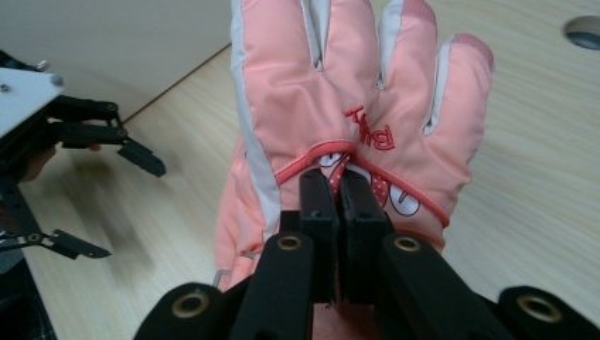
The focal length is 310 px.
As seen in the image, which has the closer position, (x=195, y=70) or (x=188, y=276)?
(x=188, y=276)

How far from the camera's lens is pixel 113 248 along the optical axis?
10.59 inches

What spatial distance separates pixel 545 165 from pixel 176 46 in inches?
14.15

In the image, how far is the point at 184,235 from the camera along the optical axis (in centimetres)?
26.2

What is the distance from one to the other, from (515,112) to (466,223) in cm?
11.2

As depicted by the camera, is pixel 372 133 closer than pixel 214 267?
Yes

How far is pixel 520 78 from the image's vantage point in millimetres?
274

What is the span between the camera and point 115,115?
0.854 ft

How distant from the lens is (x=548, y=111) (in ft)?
0.834

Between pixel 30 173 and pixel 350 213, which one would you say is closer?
pixel 350 213

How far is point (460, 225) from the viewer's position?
22.5 cm

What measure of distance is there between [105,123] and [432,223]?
0.279m

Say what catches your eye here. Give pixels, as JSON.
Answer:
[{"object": "cuff", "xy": [242, 224]}]

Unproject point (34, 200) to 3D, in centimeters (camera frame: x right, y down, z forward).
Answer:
(-27.2, 3.0, 31.3)

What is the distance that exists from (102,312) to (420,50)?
0.946 feet

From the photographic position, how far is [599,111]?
0.246 metres

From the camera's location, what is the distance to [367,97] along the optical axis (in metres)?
0.113

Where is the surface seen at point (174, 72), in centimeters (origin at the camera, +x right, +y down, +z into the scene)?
(-14.0, -11.0, 34.5)
